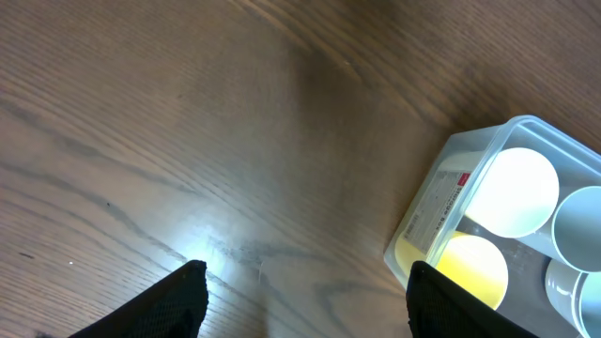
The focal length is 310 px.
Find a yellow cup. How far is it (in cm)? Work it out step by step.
Position in the image: (472, 263)
Edges: (447, 245), (507, 286)
Apparent span = sqrt((507 - 447)^2 + (286 - 245)^2) = 73 px
Physical span ≈ 6.3 cm
Distance = focal length * physical span / apparent span = 310 * 6.3 / 73 = 26.8 cm
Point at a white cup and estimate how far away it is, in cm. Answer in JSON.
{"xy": [573, 286], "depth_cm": 30.8}
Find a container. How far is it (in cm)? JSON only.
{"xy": [433, 217], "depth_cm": 26.9}
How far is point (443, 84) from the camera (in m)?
0.327
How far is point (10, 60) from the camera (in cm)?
27.9
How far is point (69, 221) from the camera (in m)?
0.296
